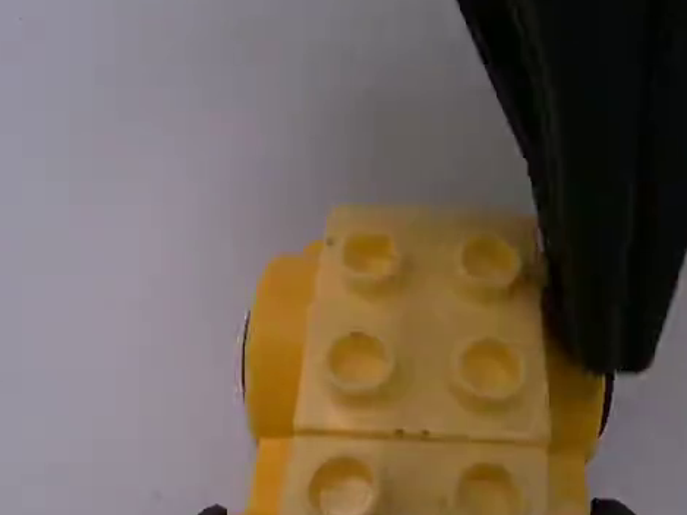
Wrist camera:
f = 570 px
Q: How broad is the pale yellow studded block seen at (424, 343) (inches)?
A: 1.2 inches
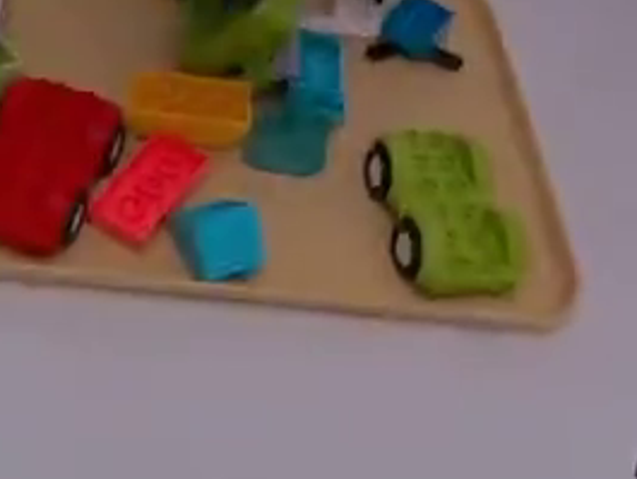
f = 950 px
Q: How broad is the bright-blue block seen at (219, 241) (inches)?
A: 1.5 inches
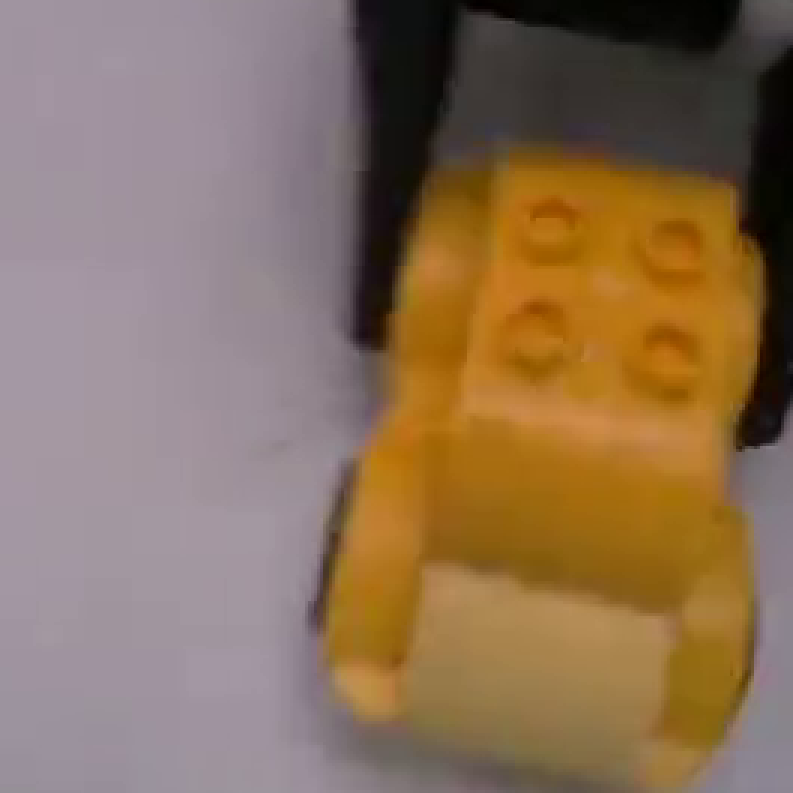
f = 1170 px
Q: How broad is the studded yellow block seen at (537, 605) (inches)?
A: 2.0 inches
